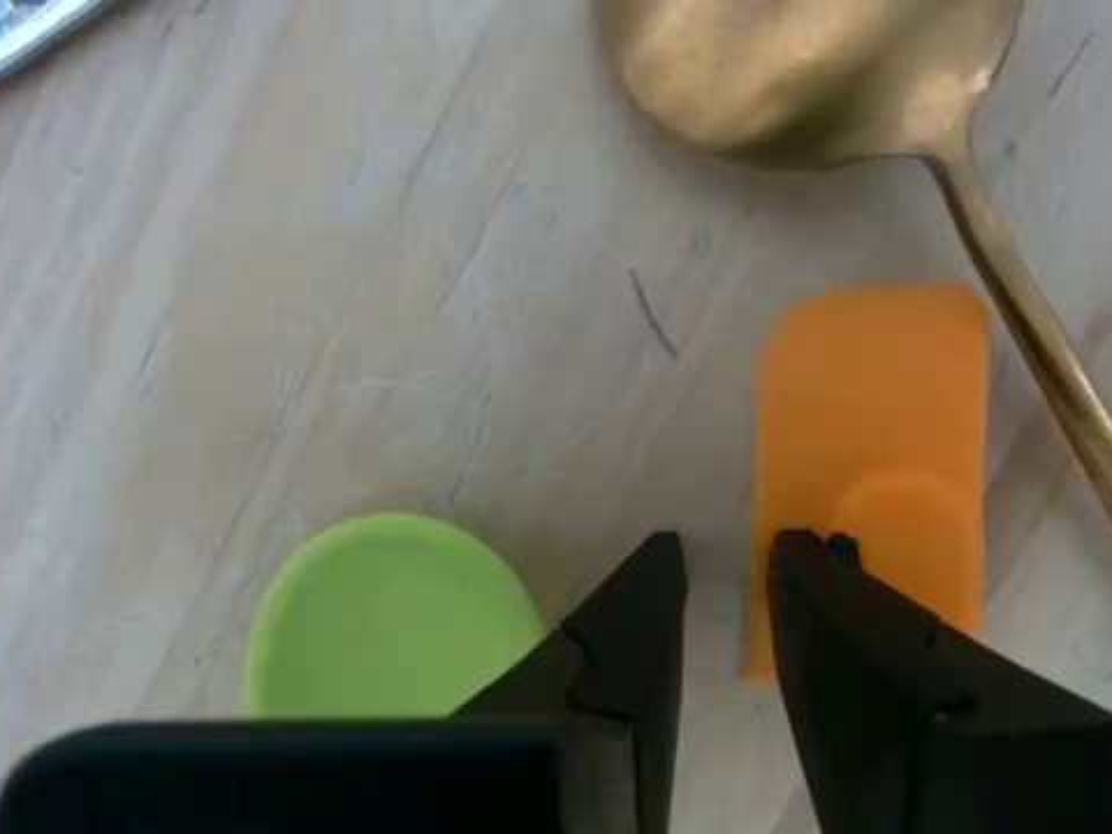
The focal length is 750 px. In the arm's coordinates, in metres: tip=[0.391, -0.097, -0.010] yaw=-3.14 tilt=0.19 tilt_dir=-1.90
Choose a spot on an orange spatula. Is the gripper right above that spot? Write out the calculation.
Orange spatula: at (876, 473)
Going straight down, the gripper lands at: (714, 555)
Gap right in the image ≈ 0.020 m
Gap up in the image ≈ 0.015 m
Image right, in the arm's axes = (cos(yaw), sin(yaw)) = (cos(-3.14), sin(-3.14)) = (-1.000, -0.002)
Image up, in the arm's axes = (-sin(yaw), cos(yaw)) = (0.002, -1.000)
Move = gap right × image right + gap up × image up = 0.020 × (-1.000, -0.002) + 0.015 × (0.002, -1.000) = (-0.020, -0.015) m
Goal = tip + move = (0.391, -0.097) + (-0.020, -0.015) = (0.371, -0.112) m
Length of the move = √((-0.020)² + (-0.015)²) = 0.025 m
Lined up (within 0.02 m)? 0.025 ≥ 0.02, so no
